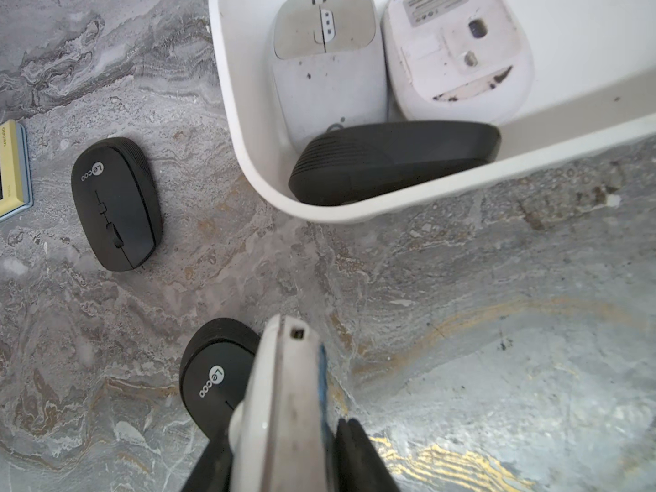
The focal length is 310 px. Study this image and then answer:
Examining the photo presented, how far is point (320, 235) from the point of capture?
0.642 ft

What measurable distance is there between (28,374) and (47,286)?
0.231 ft

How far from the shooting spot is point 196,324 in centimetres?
20.3

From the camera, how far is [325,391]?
0.261ft

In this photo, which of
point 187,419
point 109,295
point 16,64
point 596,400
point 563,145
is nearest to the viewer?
point 563,145

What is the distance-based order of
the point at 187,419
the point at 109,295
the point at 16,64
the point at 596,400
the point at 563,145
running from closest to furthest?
1. the point at 563,145
2. the point at 596,400
3. the point at 187,419
4. the point at 109,295
5. the point at 16,64

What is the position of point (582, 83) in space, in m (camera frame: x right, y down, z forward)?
(0.128, -0.077, 0.179)

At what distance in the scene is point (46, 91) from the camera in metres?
0.254

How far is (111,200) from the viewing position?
0.194m

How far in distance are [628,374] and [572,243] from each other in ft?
0.202

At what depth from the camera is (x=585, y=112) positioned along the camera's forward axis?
17.8 cm

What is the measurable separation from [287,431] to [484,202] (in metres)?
0.160

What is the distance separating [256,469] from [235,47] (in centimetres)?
17.8

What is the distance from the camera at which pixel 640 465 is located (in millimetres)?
158

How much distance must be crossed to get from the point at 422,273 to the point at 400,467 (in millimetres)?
101

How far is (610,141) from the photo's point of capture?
11.6cm

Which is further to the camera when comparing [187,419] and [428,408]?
[187,419]

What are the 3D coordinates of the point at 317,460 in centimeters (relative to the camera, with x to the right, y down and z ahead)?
(-0.3, 4.5, 6.7)

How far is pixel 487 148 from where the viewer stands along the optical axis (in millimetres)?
138

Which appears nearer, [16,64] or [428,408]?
[428,408]

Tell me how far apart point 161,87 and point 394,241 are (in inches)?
8.24

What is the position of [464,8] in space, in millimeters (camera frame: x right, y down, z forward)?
(64, -106, 161)

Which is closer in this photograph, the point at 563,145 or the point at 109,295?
the point at 563,145
